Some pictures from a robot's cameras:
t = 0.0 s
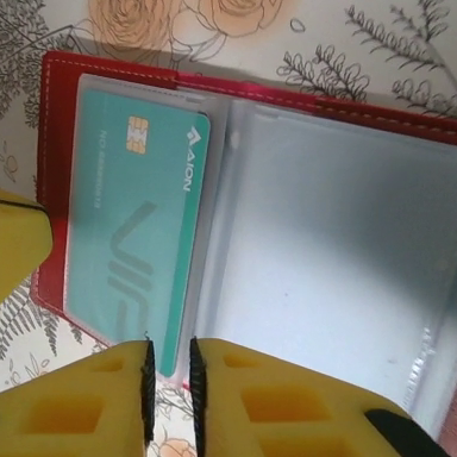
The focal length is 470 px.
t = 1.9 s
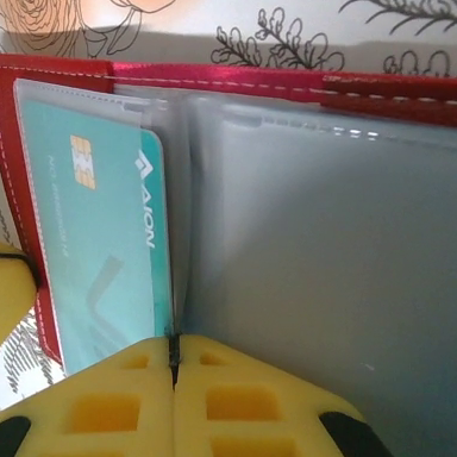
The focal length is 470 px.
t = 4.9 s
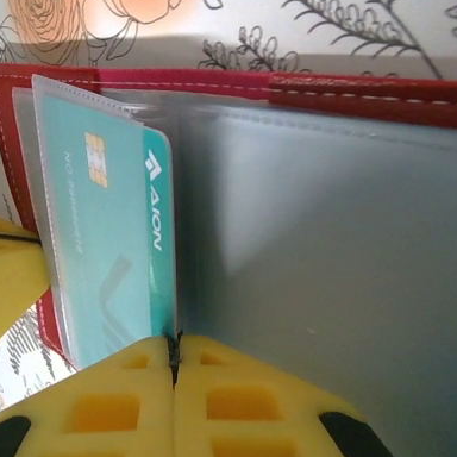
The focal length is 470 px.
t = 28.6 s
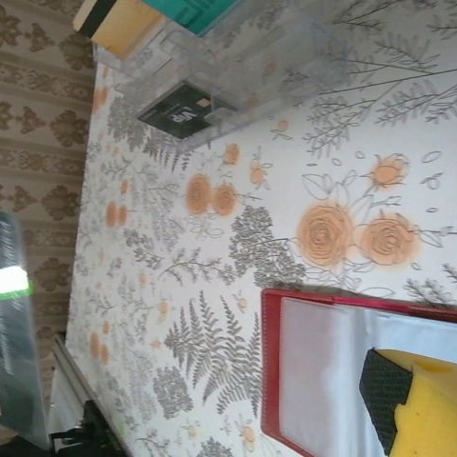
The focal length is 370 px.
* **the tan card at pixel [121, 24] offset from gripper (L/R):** 4.5cm to the left
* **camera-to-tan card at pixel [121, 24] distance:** 31.1cm
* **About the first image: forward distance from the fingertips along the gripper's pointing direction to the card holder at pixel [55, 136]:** 10.3cm
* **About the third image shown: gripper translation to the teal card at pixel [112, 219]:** 1.3cm to the left; 2.1cm up; 2.1cm forward
